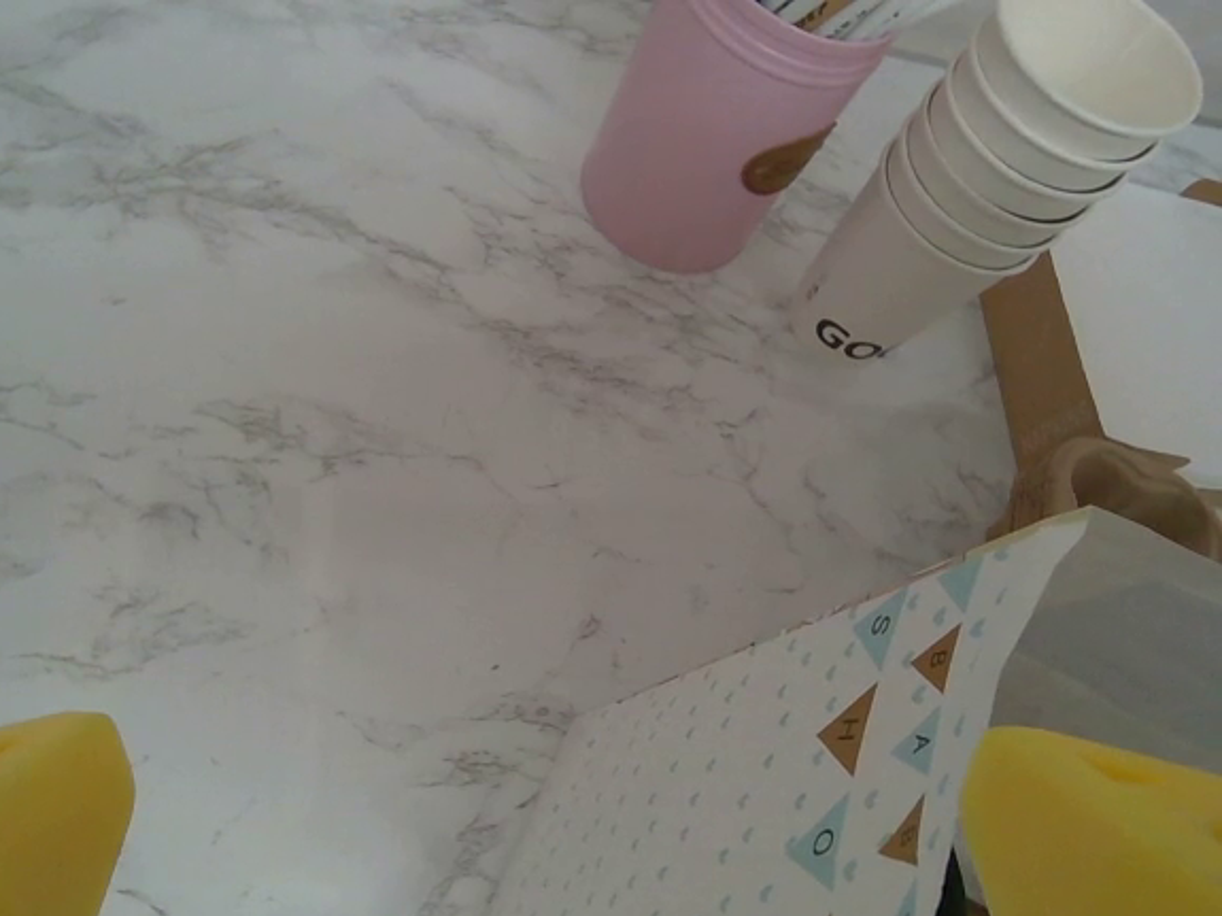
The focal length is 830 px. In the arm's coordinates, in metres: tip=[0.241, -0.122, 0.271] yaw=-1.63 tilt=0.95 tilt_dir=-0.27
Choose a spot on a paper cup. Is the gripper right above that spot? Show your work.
Paper cup: pixel (1101, 79)
Going straight down, the gripper lands at: (369, 833)
Error right in the image ≈ 0.250 m
Error up in the image ≈ 0.281 m
Image right, in the arm's axes = (cos(yaw), sin(yaw)) = (cos(-1.63), sin(-1.63)) = (-0.059, -0.998)
Image up, in the arm's axes = (-sin(yaw), cos(yaw)) = (0.998, -0.059)
Move = error right * image right + error up * image up = 0.250 * (-0.059, -0.998) + 0.281 * (0.998, -0.059) = (0.266, -0.266) m
Goal = tip + move = (0.241, -0.122) + (0.266, -0.266) = (0.507, -0.388) m
Distance to move = sqrt(0.266^2 + (-0.266)^2) = 0.376 m
Lined up (within 0.02 m)? 0.376 >= 0.02, so no
